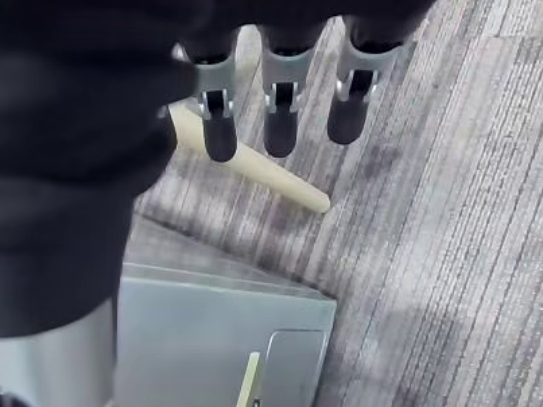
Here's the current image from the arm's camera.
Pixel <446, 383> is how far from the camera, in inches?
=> 15.9 in.
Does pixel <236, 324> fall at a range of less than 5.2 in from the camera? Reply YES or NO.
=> NO.
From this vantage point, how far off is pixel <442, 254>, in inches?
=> 17.1 in.
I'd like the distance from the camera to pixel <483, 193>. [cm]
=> 43.5 cm.
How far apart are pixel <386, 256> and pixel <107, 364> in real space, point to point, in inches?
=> 16.2 in.
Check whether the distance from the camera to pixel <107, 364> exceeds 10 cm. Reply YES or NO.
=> NO.
